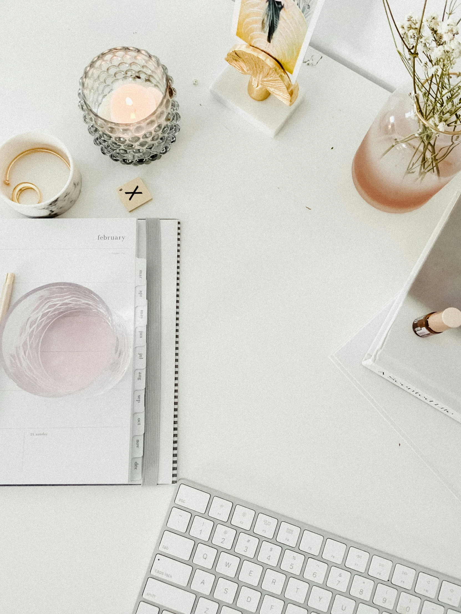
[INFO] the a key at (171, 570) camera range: 46 centimeters
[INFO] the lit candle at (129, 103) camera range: 50 centimeters
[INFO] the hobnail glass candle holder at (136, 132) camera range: 48 centimeters
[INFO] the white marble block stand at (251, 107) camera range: 52 centimeters
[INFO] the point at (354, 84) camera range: 54 centimeters
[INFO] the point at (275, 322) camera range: 50 centimeters
